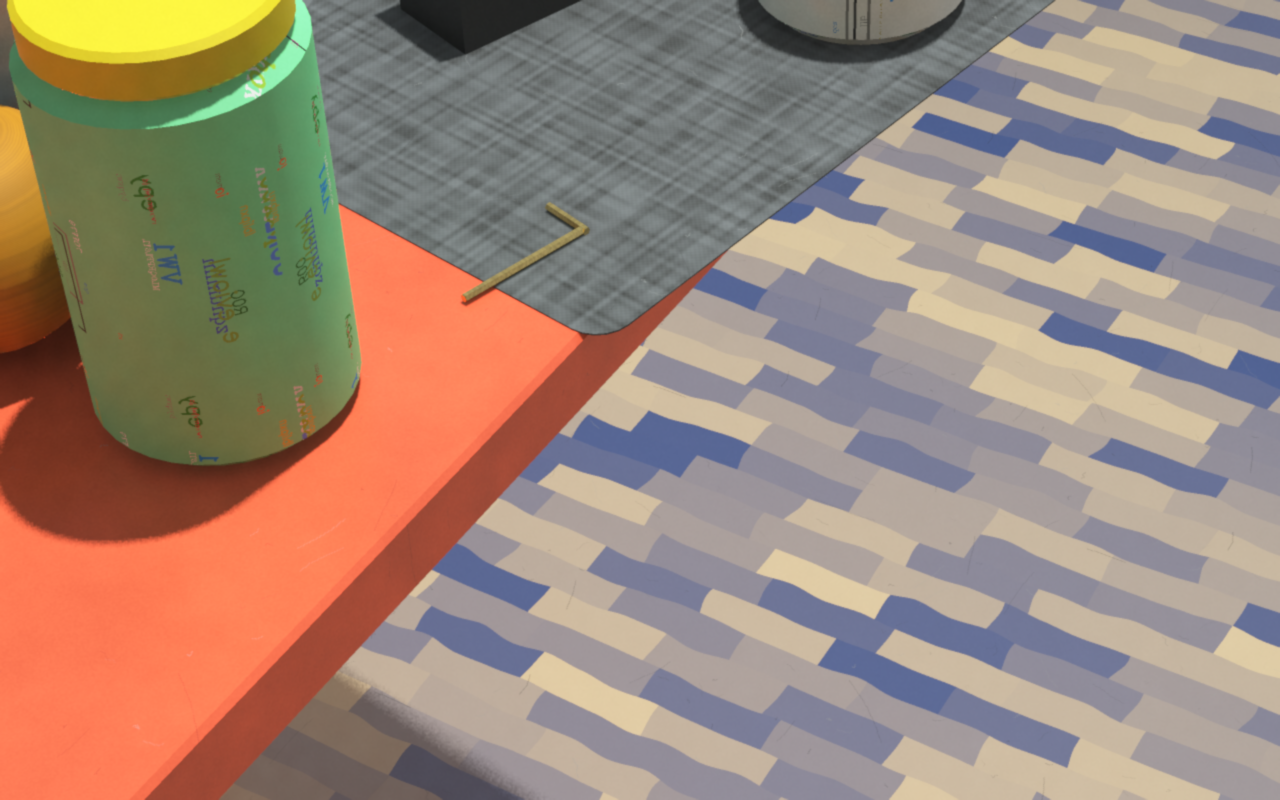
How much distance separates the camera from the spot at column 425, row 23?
About 0.89 m.
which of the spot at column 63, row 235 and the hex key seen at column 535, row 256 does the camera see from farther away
The hex key seen at column 535, row 256.
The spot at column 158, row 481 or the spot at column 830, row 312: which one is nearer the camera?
The spot at column 158, row 481.
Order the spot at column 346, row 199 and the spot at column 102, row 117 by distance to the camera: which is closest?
The spot at column 102, row 117.
